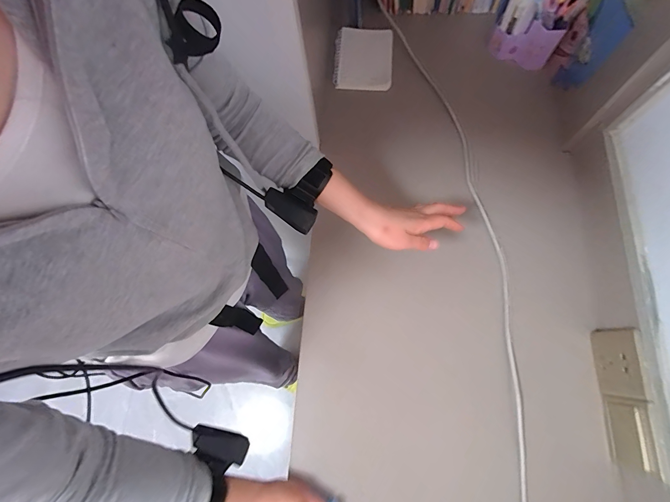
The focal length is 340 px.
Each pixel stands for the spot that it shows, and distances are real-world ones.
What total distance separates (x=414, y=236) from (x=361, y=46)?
0.46 meters

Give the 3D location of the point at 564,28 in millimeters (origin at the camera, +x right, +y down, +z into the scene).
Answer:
(387, -377, 571)

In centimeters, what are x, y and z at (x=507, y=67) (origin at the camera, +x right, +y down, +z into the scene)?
(34.9, -37.3, 68.5)

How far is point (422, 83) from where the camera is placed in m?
0.66

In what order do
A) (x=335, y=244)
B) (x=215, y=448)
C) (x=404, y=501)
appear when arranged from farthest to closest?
(x=335, y=244)
(x=404, y=501)
(x=215, y=448)

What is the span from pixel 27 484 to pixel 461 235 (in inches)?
22.53

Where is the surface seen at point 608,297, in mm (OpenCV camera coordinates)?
(408, 70, 506)

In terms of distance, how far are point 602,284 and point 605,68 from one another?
0.33 meters

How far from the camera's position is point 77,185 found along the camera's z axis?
20.5cm

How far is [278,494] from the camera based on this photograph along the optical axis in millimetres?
444

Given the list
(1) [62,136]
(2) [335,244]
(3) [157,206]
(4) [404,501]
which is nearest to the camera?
(1) [62,136]

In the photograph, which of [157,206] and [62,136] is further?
[157,206]

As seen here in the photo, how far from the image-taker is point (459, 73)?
0.73 m

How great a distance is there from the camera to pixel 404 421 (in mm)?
518

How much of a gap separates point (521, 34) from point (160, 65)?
0.66m

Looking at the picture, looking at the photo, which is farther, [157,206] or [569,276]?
[569,276]

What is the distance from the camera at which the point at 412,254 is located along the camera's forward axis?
59.5 centimetres

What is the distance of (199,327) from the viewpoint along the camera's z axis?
414 mm

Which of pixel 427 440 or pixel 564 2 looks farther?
pixel 564 2

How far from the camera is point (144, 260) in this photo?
252 mm

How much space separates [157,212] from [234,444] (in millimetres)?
328

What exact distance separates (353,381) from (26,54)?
1.718 ft

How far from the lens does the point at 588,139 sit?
553mm
